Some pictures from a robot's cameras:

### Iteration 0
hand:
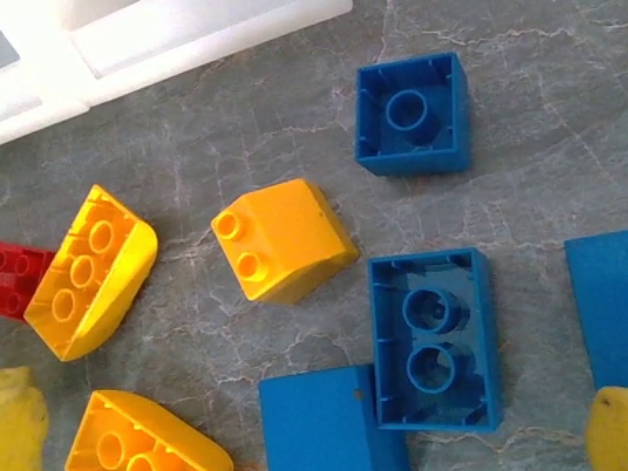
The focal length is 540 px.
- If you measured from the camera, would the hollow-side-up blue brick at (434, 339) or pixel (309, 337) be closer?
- The hollow-side-up blue brick at (434, 339).

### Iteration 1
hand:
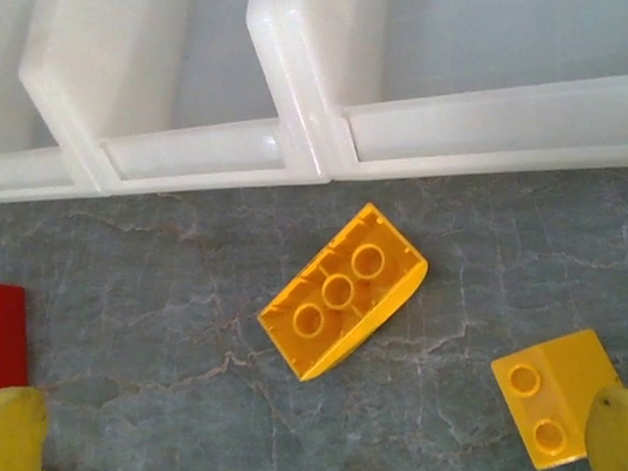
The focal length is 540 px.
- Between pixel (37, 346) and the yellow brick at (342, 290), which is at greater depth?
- Pixel (37, 346).

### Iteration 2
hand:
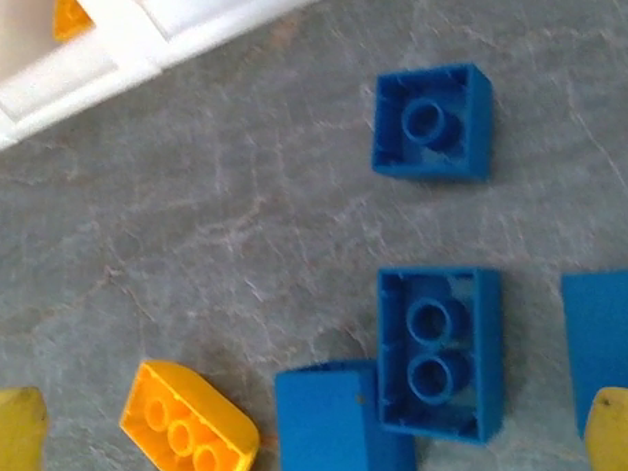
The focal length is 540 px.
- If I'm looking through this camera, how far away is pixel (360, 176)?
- Approx. 198 mm.
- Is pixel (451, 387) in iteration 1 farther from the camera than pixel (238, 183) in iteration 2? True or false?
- False.

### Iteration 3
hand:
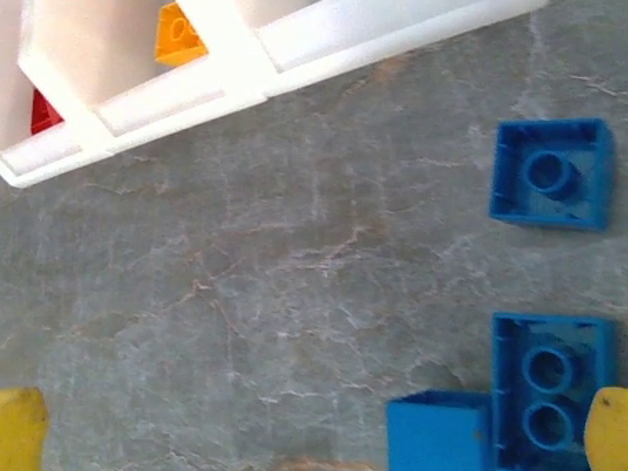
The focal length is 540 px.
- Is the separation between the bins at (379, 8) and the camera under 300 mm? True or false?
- True.
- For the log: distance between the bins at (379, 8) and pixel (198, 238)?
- Approx. 161 mm.
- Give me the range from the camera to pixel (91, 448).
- Approx. 337 mm.

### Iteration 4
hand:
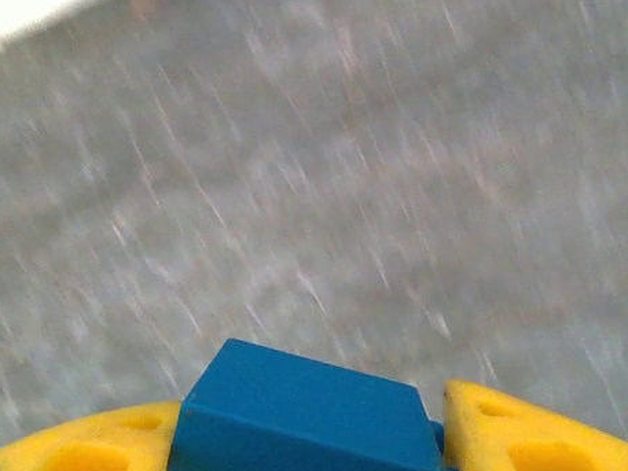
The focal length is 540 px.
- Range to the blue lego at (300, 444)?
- Approx. 75 mm.
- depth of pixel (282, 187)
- Approx. 191 mm.
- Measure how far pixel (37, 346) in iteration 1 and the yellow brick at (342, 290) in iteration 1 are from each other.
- Approx. 198 mm.
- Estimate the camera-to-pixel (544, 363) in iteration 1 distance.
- Approx. 158 mm.
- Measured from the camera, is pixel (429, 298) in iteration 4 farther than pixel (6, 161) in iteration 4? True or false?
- False.
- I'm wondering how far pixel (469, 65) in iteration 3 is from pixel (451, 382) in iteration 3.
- Approx. 122 mm.
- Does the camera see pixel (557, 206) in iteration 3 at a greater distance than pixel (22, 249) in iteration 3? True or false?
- False.
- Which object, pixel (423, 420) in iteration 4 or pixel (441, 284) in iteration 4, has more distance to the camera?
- Pixel (441, 284) in iteration 4.
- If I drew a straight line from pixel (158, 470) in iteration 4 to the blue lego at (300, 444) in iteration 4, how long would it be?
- Approx. 19 mm.
